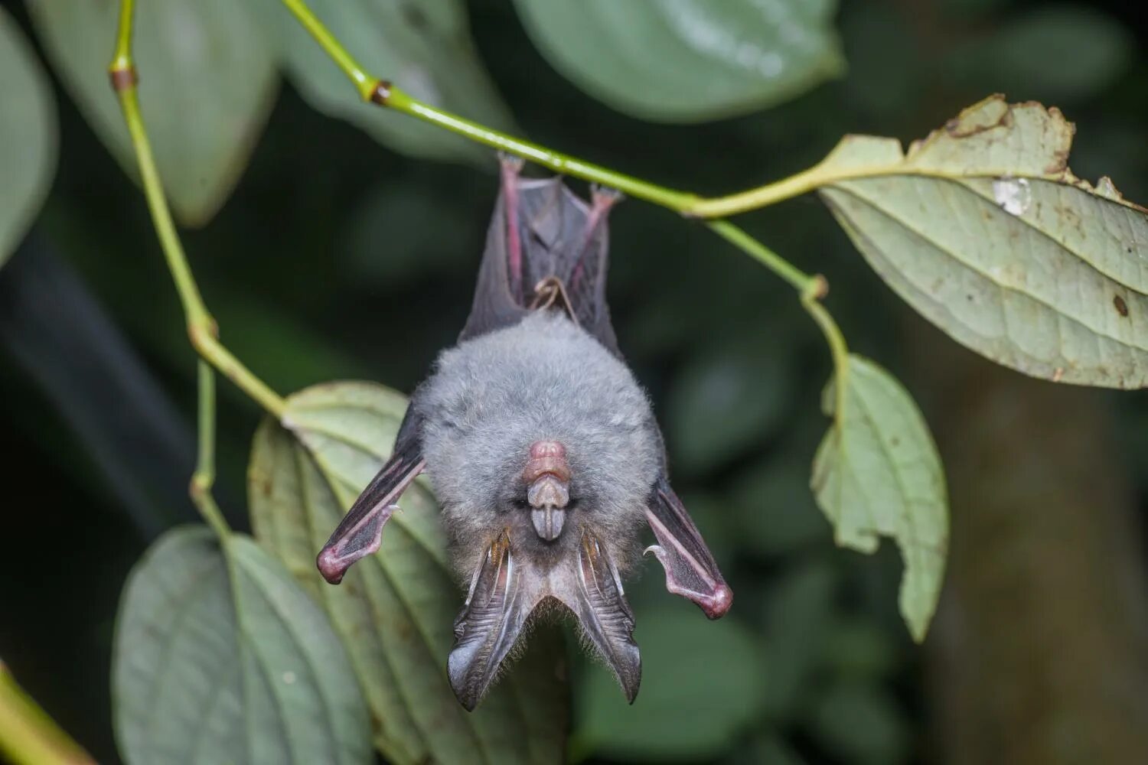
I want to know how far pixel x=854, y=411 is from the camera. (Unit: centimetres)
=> 30.1cm
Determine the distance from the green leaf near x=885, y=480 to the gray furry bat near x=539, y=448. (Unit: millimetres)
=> 66mm
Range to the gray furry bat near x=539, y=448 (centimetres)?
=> 27.4cm
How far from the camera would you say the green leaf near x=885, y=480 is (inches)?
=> 11.8in
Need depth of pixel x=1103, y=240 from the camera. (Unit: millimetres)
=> 264mm
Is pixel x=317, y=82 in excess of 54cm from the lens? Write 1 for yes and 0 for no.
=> 0
